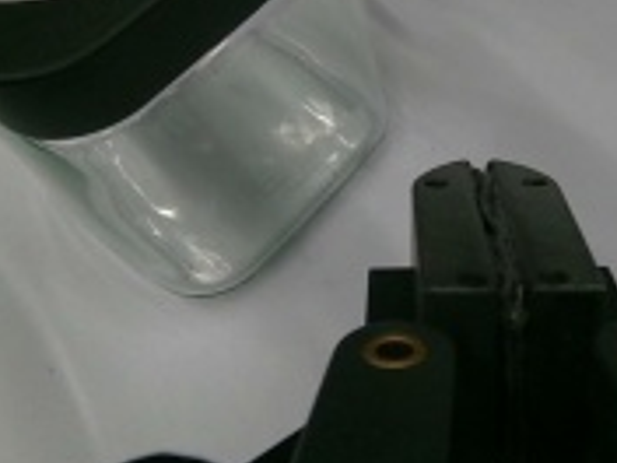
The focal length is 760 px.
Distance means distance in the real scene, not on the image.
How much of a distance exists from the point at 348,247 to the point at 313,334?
0.022 meters

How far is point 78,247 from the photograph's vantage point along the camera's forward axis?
196 millimetres

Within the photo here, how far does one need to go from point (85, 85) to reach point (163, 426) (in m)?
0.083

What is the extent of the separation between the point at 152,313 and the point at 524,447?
0.119 metres

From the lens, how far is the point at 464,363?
0.257ft

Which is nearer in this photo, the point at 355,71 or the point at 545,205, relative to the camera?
the point at 545,205

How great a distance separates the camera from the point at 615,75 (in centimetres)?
18.5

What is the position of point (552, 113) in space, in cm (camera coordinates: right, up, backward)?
(6.1, 2.9, -18.4)

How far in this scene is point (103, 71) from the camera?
0.112m

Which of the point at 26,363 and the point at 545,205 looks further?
the point at 26,363

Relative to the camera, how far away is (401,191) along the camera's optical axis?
183 millimetres

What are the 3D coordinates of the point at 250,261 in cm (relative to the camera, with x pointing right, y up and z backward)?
(-1.2, -0.7, -18.0)

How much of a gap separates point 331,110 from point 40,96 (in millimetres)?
88

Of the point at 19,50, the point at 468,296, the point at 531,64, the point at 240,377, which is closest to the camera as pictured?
the point at 468,296

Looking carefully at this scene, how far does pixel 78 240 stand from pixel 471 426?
139mm

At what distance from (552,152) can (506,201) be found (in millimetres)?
94

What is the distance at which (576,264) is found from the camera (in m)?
0.078

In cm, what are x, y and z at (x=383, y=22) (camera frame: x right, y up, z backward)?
(2.1, 5.8, -20.9)

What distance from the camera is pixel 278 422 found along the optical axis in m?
0.164

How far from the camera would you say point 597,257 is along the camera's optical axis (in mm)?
164

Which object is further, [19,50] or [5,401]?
[5,401]

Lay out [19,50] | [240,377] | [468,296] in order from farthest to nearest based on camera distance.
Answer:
[240,377], [19,50], [468,296]

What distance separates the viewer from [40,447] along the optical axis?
17.3cm
